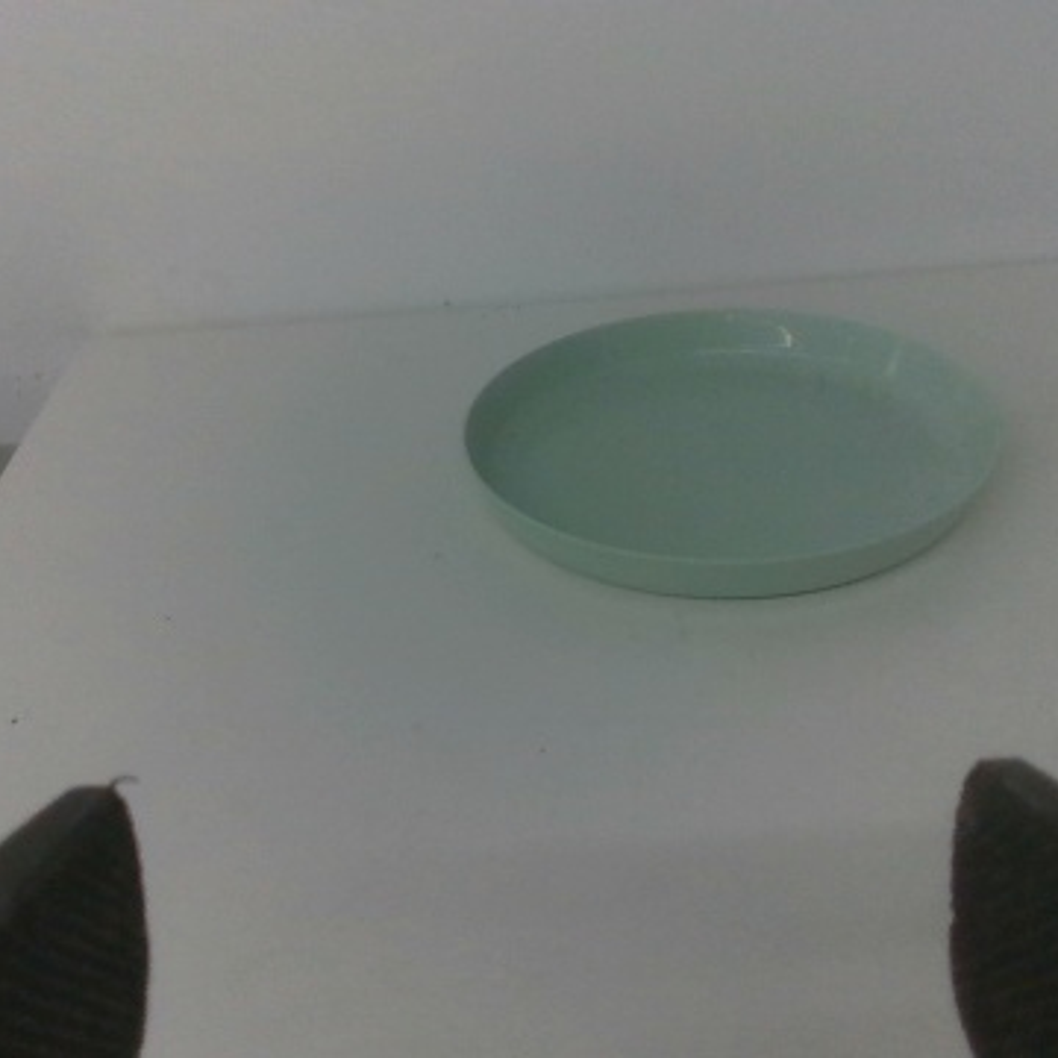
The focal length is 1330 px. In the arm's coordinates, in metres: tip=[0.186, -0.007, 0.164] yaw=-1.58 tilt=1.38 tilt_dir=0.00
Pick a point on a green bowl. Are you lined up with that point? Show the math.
Green bowl: pixel (736, 445)
Spot straight below the gripper: below the image
Offset right in the image ~ 0.074 m
Offset up in the image ~ 0.338 m
Image right, in the arm's axes = (cos(yaw), sin(yaw)) = (cos(-1.58), sin(-1.58)) = (-0.009, -1.000)
Image up, in the arm's axes = (-sin(yaw), cos(yaw)) = (1.000, -0.009)
Move = offset right * image right + offset up * image up = 0.074 * (-0.009, -1.000) + 0.338 * (1.000, -0.009) = (0.337, -0.077) m
Target = tip + move = (0.186, -0.007) + (0.337, -0.077) = (0.523, -0.084) m
Distance to move = sqrt(0.337**2 + (-0.077)**2) = 0.346 m
Lined up (within 0.02 m)? 0.346 >= 0.02, so no
